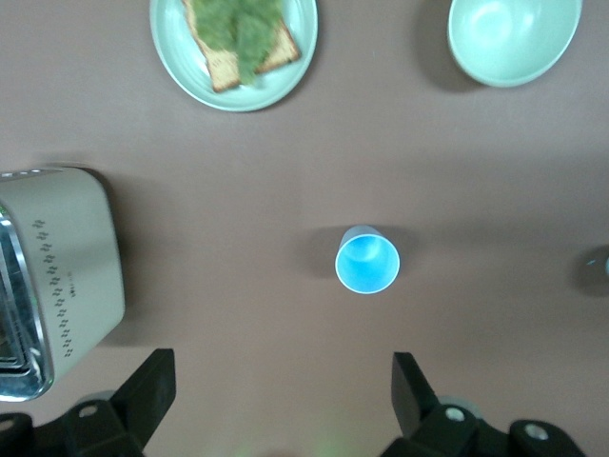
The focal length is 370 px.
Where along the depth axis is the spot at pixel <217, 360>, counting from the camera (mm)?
599 millimetres
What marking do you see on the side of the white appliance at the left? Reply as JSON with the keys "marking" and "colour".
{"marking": "a row of small repeated zigzag-like marks", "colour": "dark grey"}
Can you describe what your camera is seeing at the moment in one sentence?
I see a grey-brown surface with a small blue cup in the middle, a white toaster-like appliance on the left, a plate of bread topped with something leafy green, an empty pale turquoise bowl, and black gripper parts along the bottom edge.
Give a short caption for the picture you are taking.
Kitchen items on a plain surface
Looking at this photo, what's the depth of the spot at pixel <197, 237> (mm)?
540 millimetres
